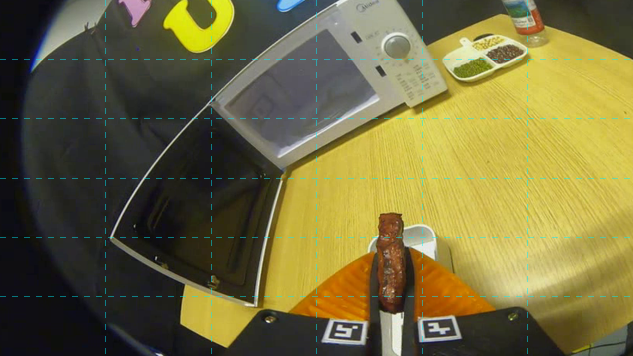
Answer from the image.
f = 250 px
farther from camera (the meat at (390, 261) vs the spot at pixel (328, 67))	spot at pixel (328, 67)
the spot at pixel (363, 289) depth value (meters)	0.10
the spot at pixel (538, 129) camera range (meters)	0.20
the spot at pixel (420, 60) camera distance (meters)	0.31
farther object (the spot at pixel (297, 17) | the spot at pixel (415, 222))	spot at pixel (297, 17)
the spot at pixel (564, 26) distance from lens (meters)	0.32
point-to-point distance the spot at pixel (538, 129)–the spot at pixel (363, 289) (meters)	0.27
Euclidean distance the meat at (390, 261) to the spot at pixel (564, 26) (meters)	0.88
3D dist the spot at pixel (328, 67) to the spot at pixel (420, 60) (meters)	0.15
